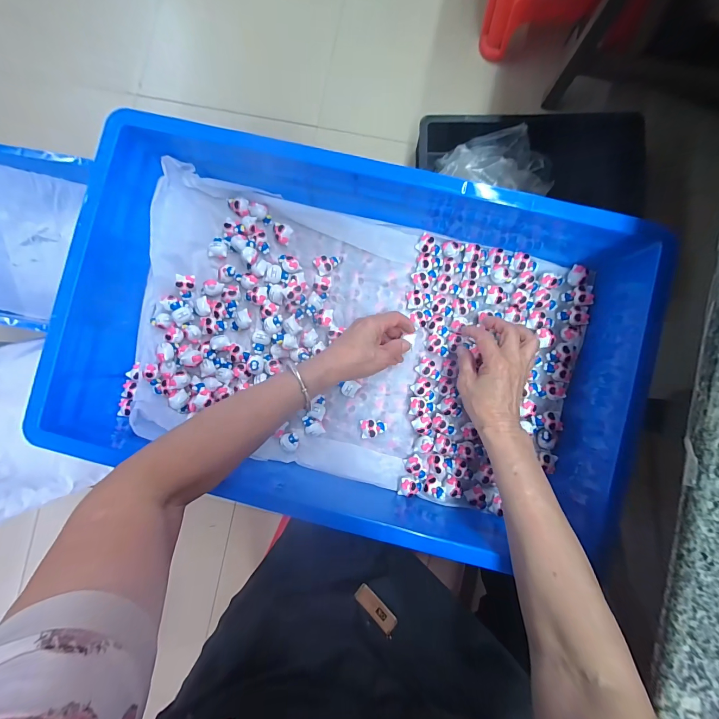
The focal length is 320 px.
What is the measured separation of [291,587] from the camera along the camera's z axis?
0.40 m

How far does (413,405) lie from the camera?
429 mm

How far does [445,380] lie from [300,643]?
1.142 ft

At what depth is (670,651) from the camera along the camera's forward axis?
0.23 m

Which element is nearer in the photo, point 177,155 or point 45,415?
point 45,415

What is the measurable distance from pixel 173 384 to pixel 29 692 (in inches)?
12.95

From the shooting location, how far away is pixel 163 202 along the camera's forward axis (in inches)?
16.49

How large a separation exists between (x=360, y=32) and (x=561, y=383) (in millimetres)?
1256

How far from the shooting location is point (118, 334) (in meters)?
0.44

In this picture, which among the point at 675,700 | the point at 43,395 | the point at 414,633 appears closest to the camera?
the point at 675,700

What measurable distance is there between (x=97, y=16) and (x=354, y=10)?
1.08m

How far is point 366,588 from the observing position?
41.8 centimetres

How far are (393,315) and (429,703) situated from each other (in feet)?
1.46

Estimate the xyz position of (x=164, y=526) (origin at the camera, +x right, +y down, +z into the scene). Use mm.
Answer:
(-157, 135, 255)

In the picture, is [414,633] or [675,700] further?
[414,633]

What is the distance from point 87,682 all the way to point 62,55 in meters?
2.10

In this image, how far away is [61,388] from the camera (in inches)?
14.75

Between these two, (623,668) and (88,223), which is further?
(88,223)

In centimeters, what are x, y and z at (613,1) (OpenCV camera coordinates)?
(57.3, -80.8, 71.3)

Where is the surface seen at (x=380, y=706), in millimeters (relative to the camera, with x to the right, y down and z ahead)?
(23, 378, 344)

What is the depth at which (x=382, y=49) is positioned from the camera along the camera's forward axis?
999 millimetres

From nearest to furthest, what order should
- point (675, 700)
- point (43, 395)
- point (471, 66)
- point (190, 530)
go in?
point (675, 700) < point (43, 395) < point (190, 530) < point (471, 66)

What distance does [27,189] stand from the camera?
30.90 inches
